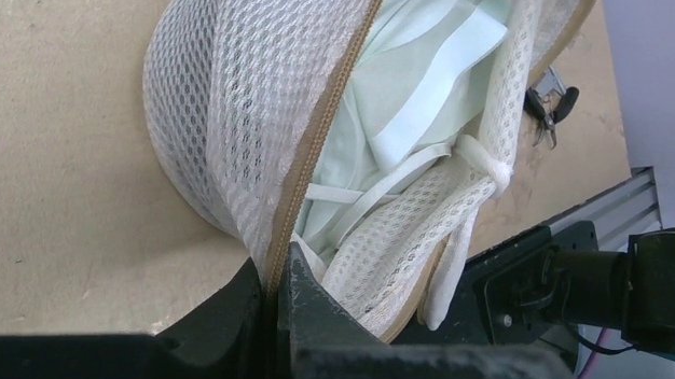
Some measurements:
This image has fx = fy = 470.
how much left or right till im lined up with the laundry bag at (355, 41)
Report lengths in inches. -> 0.8 inches to the right
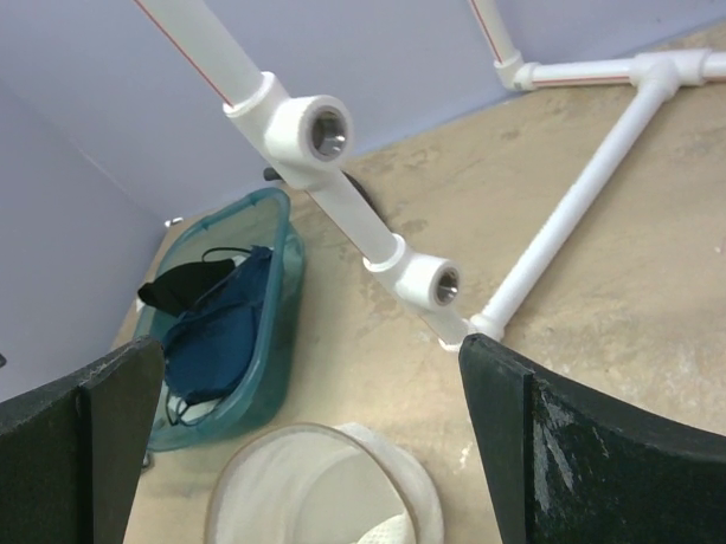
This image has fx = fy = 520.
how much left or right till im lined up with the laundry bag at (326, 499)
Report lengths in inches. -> 0.4 inches to the right
